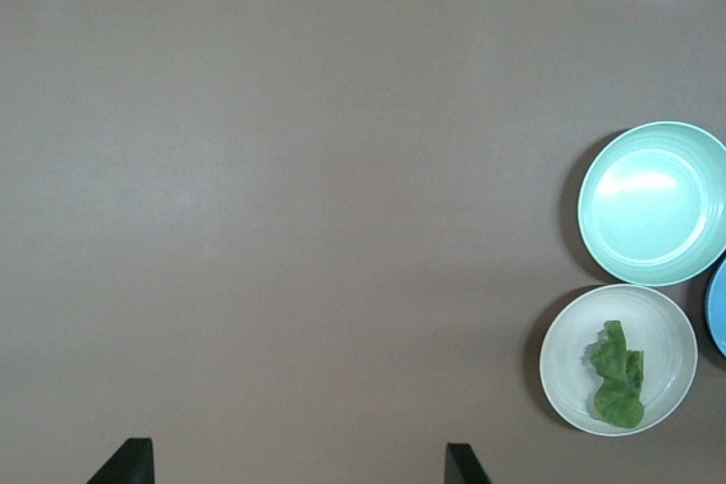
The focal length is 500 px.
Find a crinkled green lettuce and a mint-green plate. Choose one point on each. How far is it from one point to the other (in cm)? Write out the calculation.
Crinkled green lettuce: pixel (617, 405), depth ≈ 62.2 cm
Mint-green plate: pixel (657, 192), depth ≈ 60.7 cm
Difference across the image ≈ 27.1 cm
Depth difference = 62.2 - 60.7 = 1.5 cm
Distance = √(difference across the image² + depth difference²) = √(27.1² + 1.5²) = 27.1 cm
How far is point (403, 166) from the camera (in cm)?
61.4
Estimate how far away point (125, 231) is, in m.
0.63
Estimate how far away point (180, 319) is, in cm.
63.9
